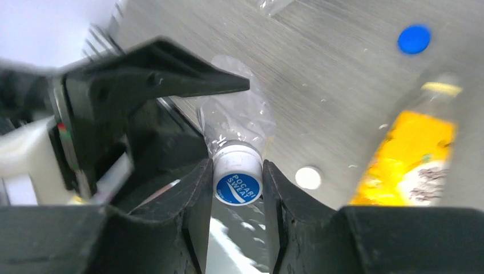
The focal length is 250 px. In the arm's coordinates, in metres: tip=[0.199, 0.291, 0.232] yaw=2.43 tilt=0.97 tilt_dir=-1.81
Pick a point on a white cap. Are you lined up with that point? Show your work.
White cap: at (237, 159)
Going straight down, the gripper lands at: (238, 165)
Offset right in the picture ≈ 0.006 m
Offset up in the picture ≈ 0.005 m
Picture right, in the arm's axes = (cos(yaw), sin(yaw)) = (cos(2.43), sin(2.43)) = (-0.757, 0.653)
Picture up, in the arm's axes = (-sin(yaw), cos(yaw)) = (-0.653, -0.757)
Move = offset right * picture right + offset up * picture up = 0.006 * (-0.757, 0.653) + 0.005 * (-0.653, -0.757) = (-0.008, 0.000) m
Target = tip + move = (0.199, 0.291) + (-0.008, 0.000) = (0.191, 0.291) m
Distance to move = sqrt((-0.008)^2 + 0.000^2) = 0.008 m
Lined up (within 0.02 m)? 0.008 < 0.02, so yes
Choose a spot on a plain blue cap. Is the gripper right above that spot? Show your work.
Plain blue cap: at (414, 39)
Going straight down, the gripper lands at: (238, 165)
Offset right in the picture ≈ 0.091 m
Offset up in the picture ≈ 0.118 m
Picture right, in the arm's axes = (cos(yaw), sin(yaw)) = (cos(2.43), sin(2.43)) = (-0.757, 0.653)
Picture up, in the arm's axes = (-sin(yaw), cos(yaw)) = (-0.653, -0.757)
Move = offset right * picture right + offset up * picture up = 0.091 * (-0.757, 0.653) + 0.118 * (-0.653, -0.757) = (-0.146, -0.030) m
Target = tip + move = (0.199, 0.291) + (-0.146, -0.030) = (0.053, 0.261) m
Distance to move = sqrt((-0.146)^2 + (-0.030)^2) = 0.149 m
Lined up (within 0.02 m)? 0.149 >= 0.02, so no
